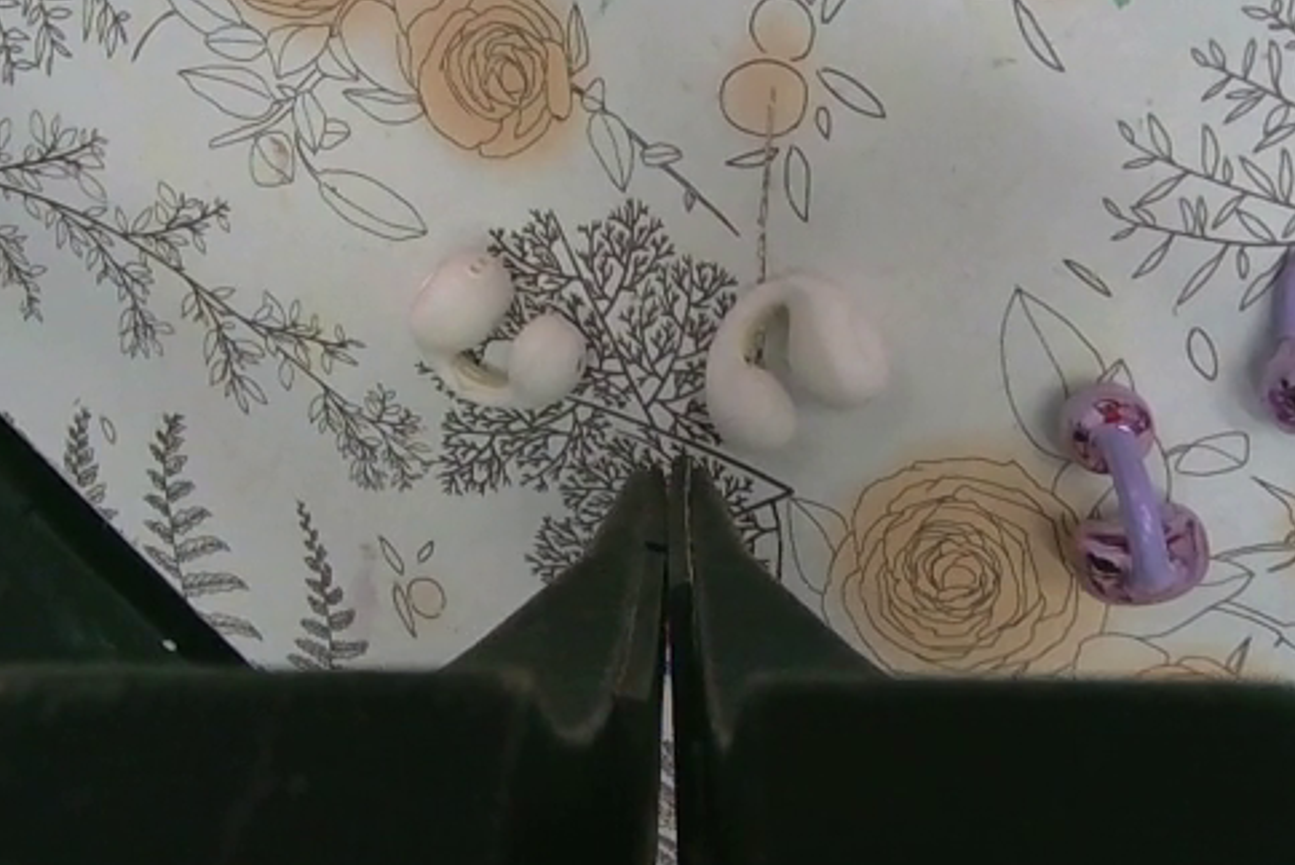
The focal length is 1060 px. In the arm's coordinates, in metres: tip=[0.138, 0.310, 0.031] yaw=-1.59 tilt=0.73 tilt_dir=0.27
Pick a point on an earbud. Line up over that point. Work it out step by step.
Earbud: at (836, 354)
Spot straight below the gripper: (699, 462)
Gap right in the image ≈ 0.022 m
Gap up in the image ≈ 0.019 m
Image right, in the arm's axes = (cos(yaw), sin(yaw)) = (cos(-1.59), sin(-1.59)) = (-0.019, -1.000)
Image up, in the arm's axes = (-sin(yaw), cos(yaw)) = (1.000, -0.019)
Move = gap right · image right + gap up · image up = 0.022 · (-0.019, -1.000) + 0.019 · (1.000, -0.019) = (0.019, -0.022) m
New position = tip + move = (0.138, 0.310) + (0.019, -0.022) = (0.157, 0.288) m
Length of the move = √(0.019² + (-0.022)²) = 0.029 m
Already lined up (within 0.02 m)? 0.029 ≥ 0.02, so no
